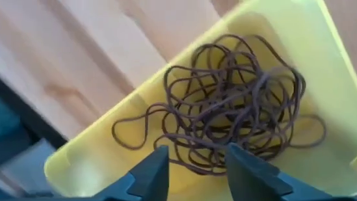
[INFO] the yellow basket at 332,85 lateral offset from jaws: 95 mm to the right.
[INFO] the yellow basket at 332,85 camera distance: 146 mm.
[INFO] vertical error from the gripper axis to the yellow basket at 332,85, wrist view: 26 mm up.
